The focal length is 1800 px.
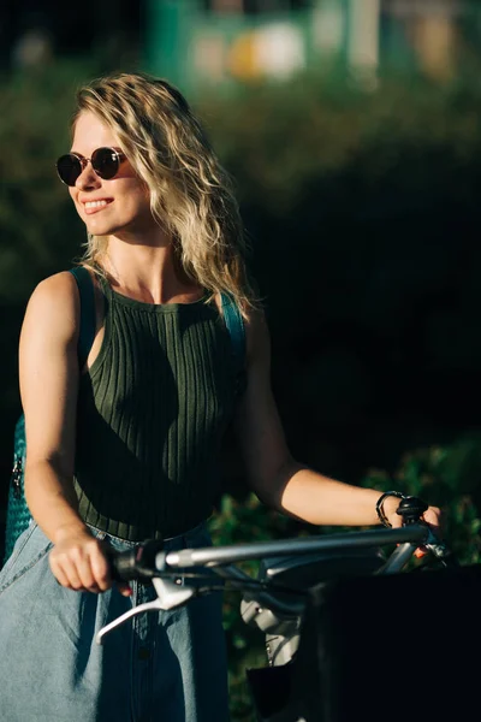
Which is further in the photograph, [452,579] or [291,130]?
[291,130]

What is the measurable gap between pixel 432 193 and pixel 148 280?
338 inches

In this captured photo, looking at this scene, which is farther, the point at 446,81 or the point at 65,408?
the point at 446,81

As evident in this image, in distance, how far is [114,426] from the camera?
11.9 feet

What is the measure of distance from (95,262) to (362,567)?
0.98 meters

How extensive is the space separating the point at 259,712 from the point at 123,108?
1.35 meters

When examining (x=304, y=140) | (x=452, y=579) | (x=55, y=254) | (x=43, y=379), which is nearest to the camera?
(x=452, y=579)

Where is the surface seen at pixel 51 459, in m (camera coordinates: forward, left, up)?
(3.42, 0.36, -0.19)

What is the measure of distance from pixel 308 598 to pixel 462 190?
9.83 meters

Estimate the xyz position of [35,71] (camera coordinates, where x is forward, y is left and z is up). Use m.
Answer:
(12.17, 1.38, 1.95)

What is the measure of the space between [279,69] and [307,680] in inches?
503

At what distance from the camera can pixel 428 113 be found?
508 inches

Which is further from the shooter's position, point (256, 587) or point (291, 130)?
point (291, 130)

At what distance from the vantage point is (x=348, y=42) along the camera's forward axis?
17.7 metres

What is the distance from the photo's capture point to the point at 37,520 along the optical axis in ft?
10.9

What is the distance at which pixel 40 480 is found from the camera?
336 centimetres

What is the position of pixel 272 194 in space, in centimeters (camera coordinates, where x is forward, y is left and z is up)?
(1161, -21, 107)

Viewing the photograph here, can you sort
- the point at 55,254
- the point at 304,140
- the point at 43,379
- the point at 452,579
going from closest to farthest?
1. the point at 452,579
2. the point at 43,379
3. the point at 55,254
4. the point at 304,140

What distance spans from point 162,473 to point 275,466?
0.45 m

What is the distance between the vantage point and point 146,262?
391 centimetres

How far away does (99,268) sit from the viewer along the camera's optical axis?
12.6 feet

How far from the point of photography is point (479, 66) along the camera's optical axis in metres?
14.2

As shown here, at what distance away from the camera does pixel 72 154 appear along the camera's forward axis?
3.83 meters
